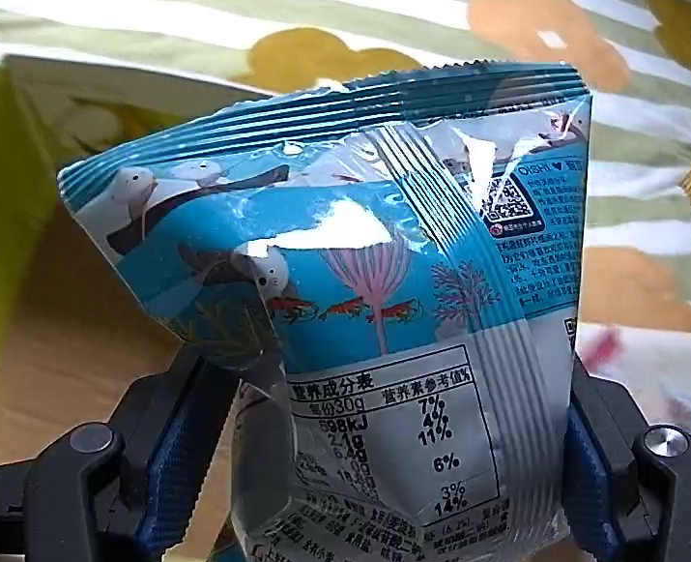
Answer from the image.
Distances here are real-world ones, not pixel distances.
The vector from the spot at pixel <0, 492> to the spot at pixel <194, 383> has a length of 41 millimetres.
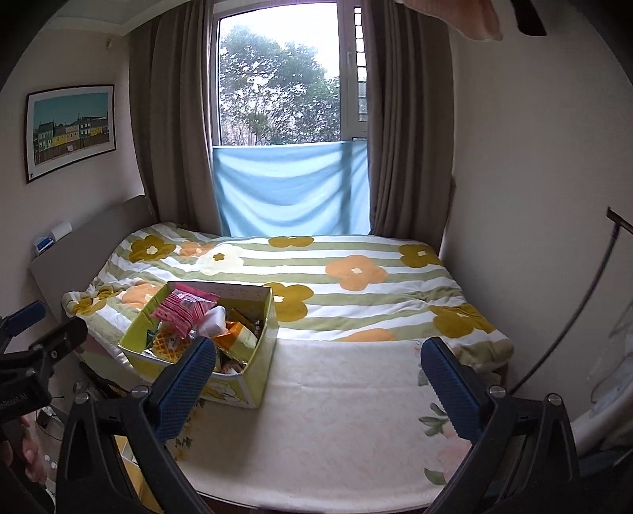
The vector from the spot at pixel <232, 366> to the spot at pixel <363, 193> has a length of 1426 millimetres.
